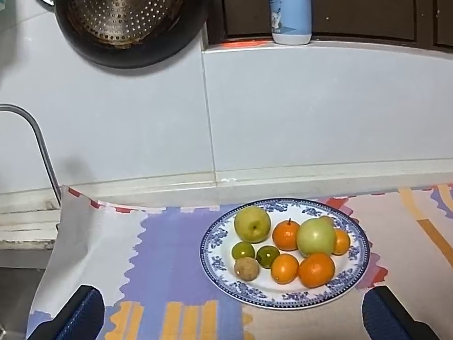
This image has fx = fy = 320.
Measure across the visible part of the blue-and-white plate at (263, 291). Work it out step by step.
Real span ≈ 21.6 cm
Edges: (201, 253), (369, 253)
Span in pixels = 369 - 201 = 168 px
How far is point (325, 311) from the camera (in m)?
0.315
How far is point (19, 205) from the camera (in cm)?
50.8
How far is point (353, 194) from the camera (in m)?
0.499
